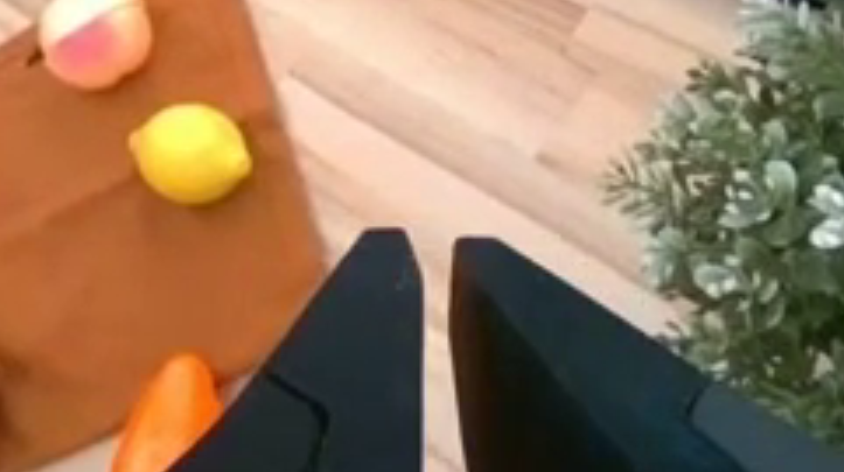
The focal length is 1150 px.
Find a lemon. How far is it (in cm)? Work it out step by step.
Location: (187, 145)
Edge pixels: (151, 188), (232, 120)
Size in the image = √((232 - 151)² + (188 - 120)²) = 106 px
Real size ≈ 4.5 cm
Depth = focal length × real size / size in the image = 1150 × 4.5 / 106 = 48.8 cm
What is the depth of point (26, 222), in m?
0.540
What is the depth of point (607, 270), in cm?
43.3
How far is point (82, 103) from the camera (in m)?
0.563
